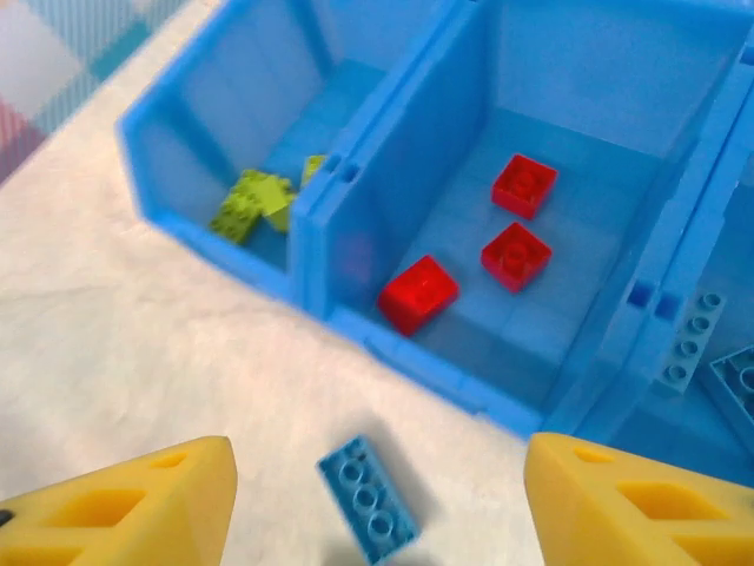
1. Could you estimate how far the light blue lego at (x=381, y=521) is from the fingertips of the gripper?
Around 19 cm to the light blue lego at (x=381, y=521).
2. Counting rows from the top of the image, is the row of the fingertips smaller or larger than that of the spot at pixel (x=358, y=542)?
The row number is smaller for the fingertips.
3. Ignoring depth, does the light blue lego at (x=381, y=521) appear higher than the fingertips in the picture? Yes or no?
No.
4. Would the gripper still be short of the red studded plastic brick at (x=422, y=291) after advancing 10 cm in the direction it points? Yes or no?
yes
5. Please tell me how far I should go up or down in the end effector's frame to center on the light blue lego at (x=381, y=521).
The gripper's vertical error to the light blue lego at (x=381, y=521), expressed in its own frame, is 16 cm down.
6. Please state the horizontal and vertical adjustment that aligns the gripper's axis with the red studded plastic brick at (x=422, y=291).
The alignment correction needed for the red studded plastic brick at (x=422, y=291) in the gripper's frame is 3 cm right and 6 cm down.
